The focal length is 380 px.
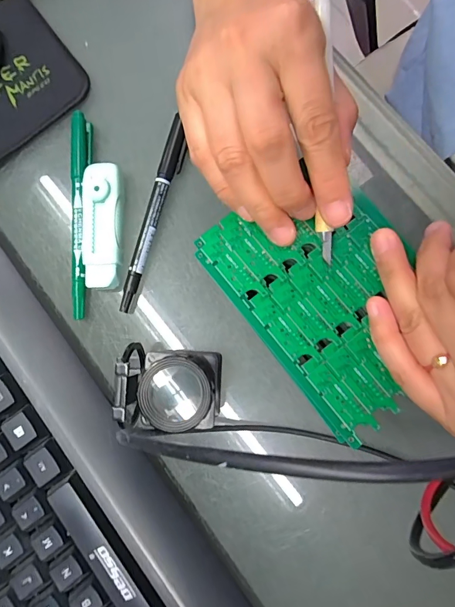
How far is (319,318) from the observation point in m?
0.197

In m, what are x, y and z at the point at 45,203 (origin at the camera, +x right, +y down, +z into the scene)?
(-0.128, -0.070, 0.268)

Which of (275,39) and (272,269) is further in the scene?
(272,269)

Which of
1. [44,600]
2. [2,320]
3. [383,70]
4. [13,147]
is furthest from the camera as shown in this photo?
[383,70]

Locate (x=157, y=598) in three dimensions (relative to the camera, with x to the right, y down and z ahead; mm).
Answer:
(-39, 165, 213)

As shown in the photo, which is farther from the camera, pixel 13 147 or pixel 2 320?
pixel 13 147

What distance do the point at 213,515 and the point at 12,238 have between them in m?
0.231

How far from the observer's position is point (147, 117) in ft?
0.902

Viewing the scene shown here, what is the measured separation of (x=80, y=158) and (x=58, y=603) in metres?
0.268

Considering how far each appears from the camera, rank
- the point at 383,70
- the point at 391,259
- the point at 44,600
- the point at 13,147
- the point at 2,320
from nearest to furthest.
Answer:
the point at 391,259 → the point at 44,600 → the point at 2,320 → the point at 13,147 → the point at 383,70

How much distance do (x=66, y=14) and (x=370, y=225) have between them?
10.76 inches

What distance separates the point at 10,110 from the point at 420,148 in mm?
292

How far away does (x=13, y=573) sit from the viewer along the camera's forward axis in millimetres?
209

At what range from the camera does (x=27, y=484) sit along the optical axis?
21.7 centimetres

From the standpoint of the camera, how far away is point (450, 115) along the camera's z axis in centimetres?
24.0

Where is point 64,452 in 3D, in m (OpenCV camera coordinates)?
(-0.096, 0.088, 0.226)

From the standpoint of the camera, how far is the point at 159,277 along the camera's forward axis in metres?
0.258

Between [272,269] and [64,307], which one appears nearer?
[272,269]

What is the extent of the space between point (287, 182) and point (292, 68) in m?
0.046

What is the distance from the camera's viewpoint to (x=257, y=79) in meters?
0.159

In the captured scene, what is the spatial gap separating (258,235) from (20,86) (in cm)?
22.0

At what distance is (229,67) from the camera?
16.3cm

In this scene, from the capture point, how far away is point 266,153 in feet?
0.527
